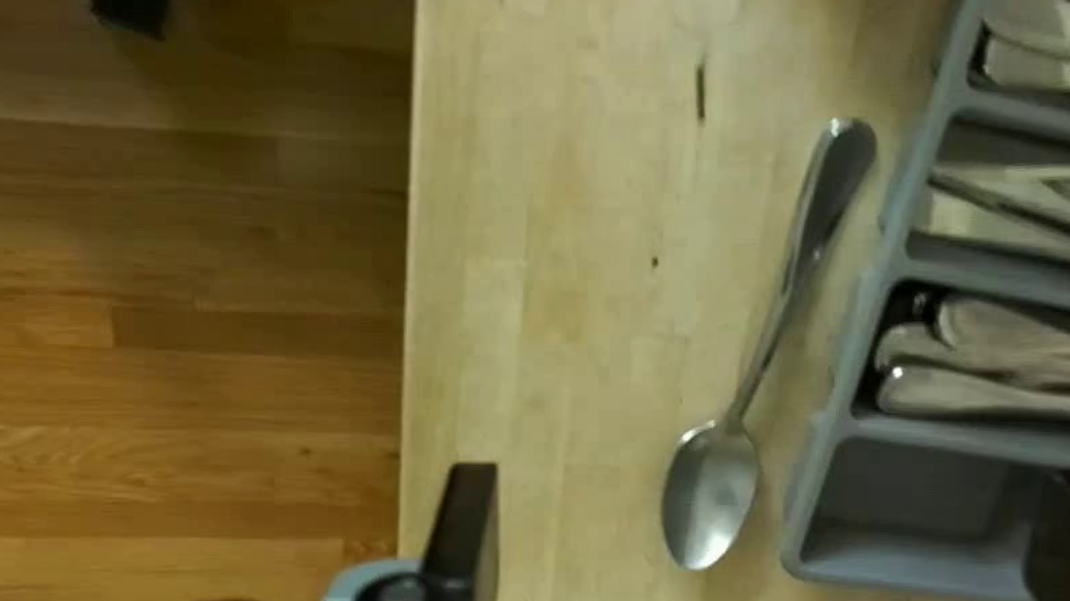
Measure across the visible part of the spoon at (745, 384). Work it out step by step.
Actual size ~ 19.4 cm
Edge pixels: (682, 566), (839, 119)
Size in pixels = sqrt((839 - 682)**2 + (566 - 119)**2) = 474 px
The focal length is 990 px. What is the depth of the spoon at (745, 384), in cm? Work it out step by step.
Distance = focal length * actual size / size in pixels = 990 * 19.4 / 474 = 40.5 cm
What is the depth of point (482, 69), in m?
0.35
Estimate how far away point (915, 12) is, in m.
0.36
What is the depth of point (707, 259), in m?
0.39
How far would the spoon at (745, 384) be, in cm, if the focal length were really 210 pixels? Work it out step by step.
Distance = focal length * actual size / size in pixels = 210 * 19.4 / 474 = 8.6 cm
